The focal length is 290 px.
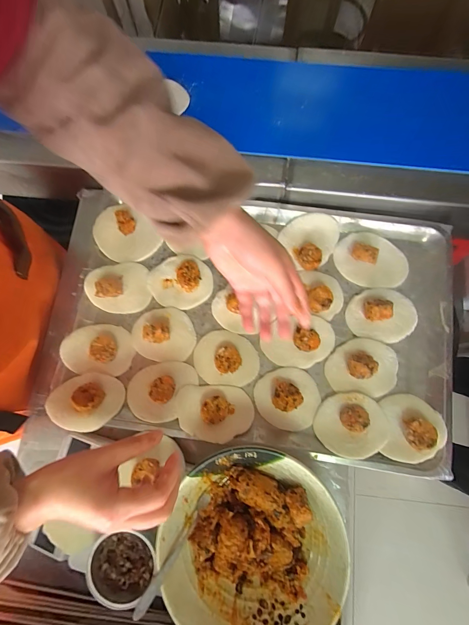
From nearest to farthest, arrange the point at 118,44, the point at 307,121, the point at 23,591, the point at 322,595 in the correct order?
the point at 118,44, the point at 322,595, the point at 23,591, the point at 307,121

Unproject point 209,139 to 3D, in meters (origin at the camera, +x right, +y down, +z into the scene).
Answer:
(-0.022, -0.149, 0.249)

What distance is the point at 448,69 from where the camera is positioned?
1.616 feet

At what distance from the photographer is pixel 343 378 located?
1.450 feet

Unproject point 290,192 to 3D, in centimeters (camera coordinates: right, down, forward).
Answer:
(9.2, -19.7, 47.5)

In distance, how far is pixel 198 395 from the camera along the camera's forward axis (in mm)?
445

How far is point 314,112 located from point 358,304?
1.319 feet

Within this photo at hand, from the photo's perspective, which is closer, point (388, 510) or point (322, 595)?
point (322, 595)

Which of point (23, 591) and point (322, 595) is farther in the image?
point (23, 591)

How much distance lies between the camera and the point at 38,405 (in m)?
0.450

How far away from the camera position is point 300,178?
473 mm

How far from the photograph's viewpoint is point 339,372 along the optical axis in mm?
445

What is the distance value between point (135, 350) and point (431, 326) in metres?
0.465

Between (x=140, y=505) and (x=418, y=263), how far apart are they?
0.502 meters

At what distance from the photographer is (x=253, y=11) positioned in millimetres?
1135

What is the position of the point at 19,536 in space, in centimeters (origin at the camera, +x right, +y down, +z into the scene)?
(-18.8, 19.5, 25.3)

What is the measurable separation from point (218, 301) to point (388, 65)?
508mm

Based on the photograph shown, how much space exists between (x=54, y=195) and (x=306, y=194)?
471 mm

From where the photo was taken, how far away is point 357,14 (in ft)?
3.937

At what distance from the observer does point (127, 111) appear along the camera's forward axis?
0.731 ft

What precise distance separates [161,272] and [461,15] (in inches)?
60.60

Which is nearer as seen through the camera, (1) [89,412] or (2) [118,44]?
(2) [118,44]

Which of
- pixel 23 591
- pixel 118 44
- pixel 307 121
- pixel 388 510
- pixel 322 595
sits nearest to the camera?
pixel 118 44
